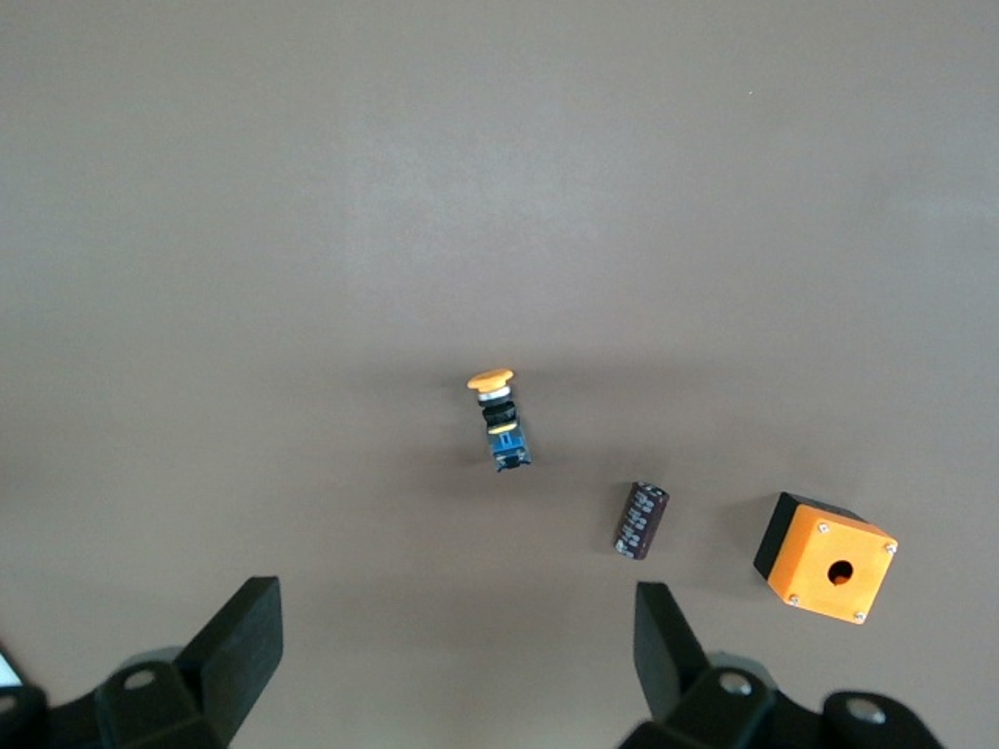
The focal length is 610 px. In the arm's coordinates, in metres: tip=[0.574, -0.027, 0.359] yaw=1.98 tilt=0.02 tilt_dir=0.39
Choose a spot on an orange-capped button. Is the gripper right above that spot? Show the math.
Orange-capped button: pixel (500, 417)
Going straight down, the gripper lands at: (486, 393)
Gap right in the image ≈ 0.011 m
Gap up in the image ≈ -0.020 m
Image right, in the arm's axes = (cos(yaw), sin(yaw)) = (cos(1.98), sin(1.98)) = (-0.398, 0.917)
Image up, in the arm's axes = (-sin(yaw), cos(yaw)) = (-0.917, -0.398)
Move = gap right × image right + gap up × image up = 0.011 × (-0.398, 0.917) + (-0.020) × (-0.917, -0.398) = (0.014, 0.018) m
Goal = tip + move = (0.574, -0.027) + (0.014, 0.018) = (0.588, -0.009) m
Length of the move = √(0.014² + 0.018²) = 0.023 m
Lined up (within 0.02 m)? 0.023 ≥ 0.02, so no
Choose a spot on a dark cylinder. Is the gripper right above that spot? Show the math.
Dark cylinder: pixel (643, 518)
Going straight down, the gripper lands at: (486, 393)
Gap right in the image ≈ 0.132 m
Gap up in the image ≈ -0.111 m
Image right, in the arm's axes = (cos(yaw), sin(yaw)) = (cos(1.98), sin(1.98)) = (-0.398, 0.917)
Image up, in the arm's axes = (-sin(yaw), cos(yaw)) = (-0.917, -0.398)
Move = gap right × image right + gap up × image up = 0.132 × (-0.398, 0.917) + (-0.111) × (-0.917, -0.398) = (0.049, 0.165) m
Goal = tip + move = (0.574, -0.027) + (0.049, 0.165) = (0.623, 0.138) m
Length of the move = √(0.049² + 0.165²) = 0.172 m
Lined up (within 0.02 m)? 0.172 ≥ 0.02, so no
